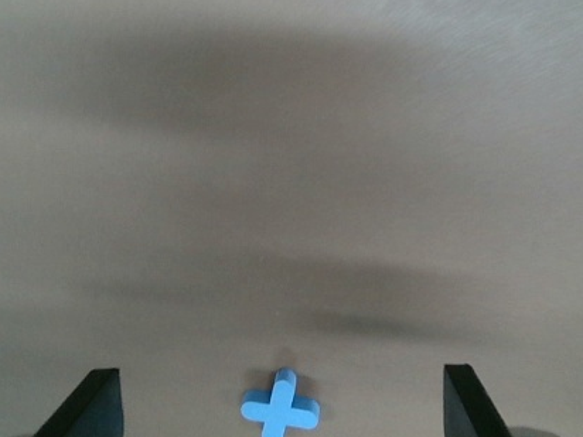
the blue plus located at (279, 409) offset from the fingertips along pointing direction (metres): 0.042
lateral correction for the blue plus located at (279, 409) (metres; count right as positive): -0.004
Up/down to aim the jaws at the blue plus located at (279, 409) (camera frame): down
